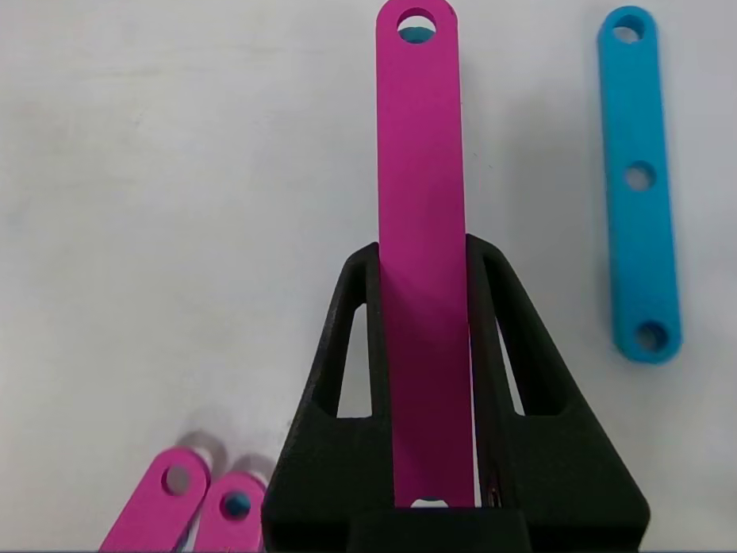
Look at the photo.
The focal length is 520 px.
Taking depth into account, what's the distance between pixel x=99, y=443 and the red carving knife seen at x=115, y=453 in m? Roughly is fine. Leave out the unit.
Not in frame

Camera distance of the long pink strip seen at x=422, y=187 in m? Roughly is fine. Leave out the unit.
0.12

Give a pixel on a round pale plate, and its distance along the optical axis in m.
No round pale plate in this image

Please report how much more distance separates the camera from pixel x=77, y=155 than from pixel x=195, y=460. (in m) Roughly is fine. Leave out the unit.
0.04

